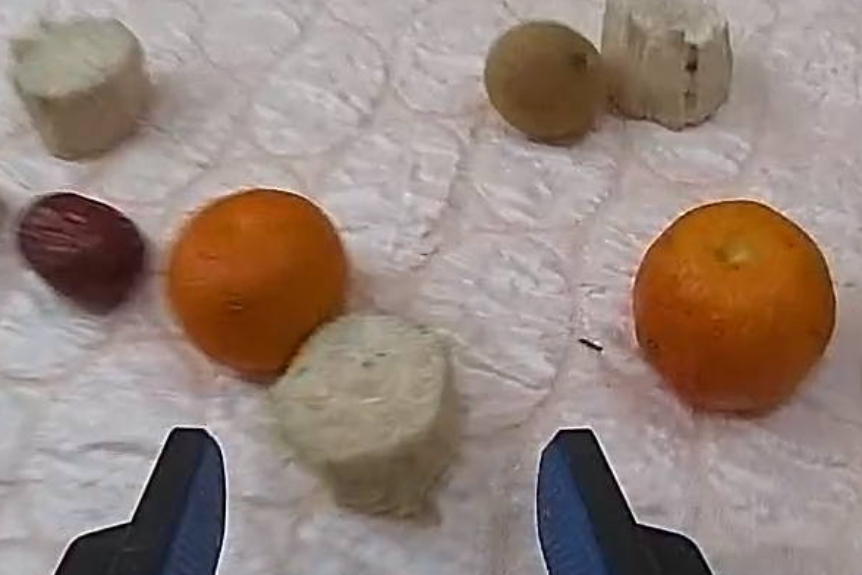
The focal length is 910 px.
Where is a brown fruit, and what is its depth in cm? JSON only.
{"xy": [78, 241], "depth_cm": 16.8}
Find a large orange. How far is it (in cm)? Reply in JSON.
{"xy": [738, 308], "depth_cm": 12.8}
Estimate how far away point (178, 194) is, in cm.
19.3
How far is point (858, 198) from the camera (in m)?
0.167
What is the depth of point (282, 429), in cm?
13.7
